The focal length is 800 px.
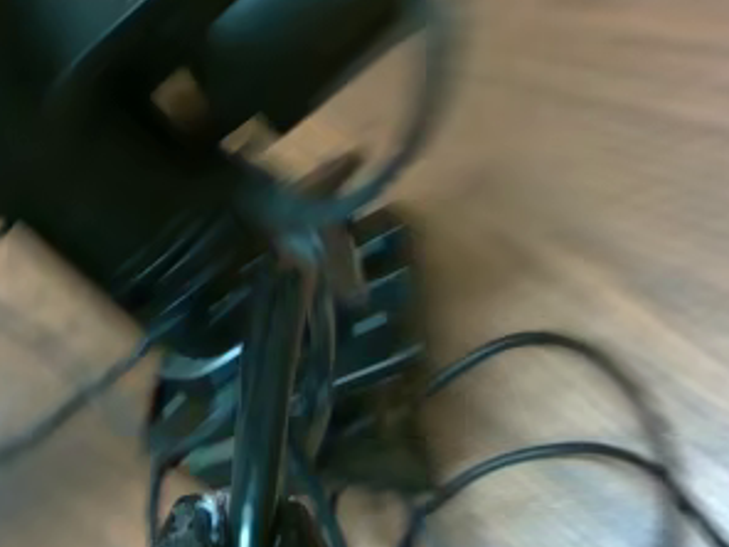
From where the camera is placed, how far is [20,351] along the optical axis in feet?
1.347

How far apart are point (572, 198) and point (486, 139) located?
5.1 cm

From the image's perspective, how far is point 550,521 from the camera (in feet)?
0.986

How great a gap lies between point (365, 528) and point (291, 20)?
0.212m

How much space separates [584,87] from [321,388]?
213mm

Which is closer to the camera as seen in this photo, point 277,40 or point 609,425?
point 277,40

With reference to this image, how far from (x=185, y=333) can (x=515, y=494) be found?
0.500ft

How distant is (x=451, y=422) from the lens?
0.326 meters

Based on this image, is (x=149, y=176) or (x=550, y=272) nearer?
(x=149, y=176)

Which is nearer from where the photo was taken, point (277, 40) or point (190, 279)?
point (277, 40)

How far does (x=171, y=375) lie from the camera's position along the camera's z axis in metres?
0.268

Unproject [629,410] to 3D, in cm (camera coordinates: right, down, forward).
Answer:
(9.6, 5.0, 30.9)

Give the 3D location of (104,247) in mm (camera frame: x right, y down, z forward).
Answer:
(-64, -6, 190)

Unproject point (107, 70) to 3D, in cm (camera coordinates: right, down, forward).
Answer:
(-5.4, -4.3, 16.2)

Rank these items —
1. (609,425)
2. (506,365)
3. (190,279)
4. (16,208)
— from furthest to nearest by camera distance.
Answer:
(506,365), (609,425), (190,279), (16,208)

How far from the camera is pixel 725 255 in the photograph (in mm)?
322

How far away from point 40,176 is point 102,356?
0.804 feet

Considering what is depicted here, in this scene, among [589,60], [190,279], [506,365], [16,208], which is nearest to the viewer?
[16,208]

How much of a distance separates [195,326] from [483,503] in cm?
14.9

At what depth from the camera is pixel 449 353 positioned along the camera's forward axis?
0.339 metres

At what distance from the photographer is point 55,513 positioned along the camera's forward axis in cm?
36.3

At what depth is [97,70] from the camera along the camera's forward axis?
0.161 meters

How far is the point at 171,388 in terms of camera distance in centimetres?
26.4
